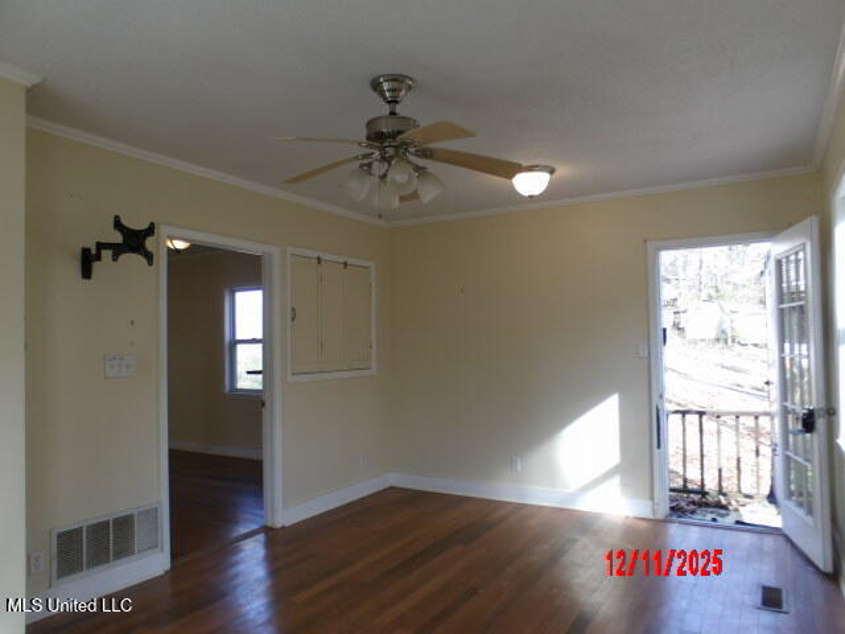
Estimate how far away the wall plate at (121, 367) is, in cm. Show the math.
Endpoints: (104, 366), (135, 366)
Actual size ≈ 18.1 cm
Size in pixels = 135 - 104 = 31 px
Focal length ≈ 590 px
Distance = focal length · actual size / size in pixels = 590 · 18.1 / 31 = 344.5 cm
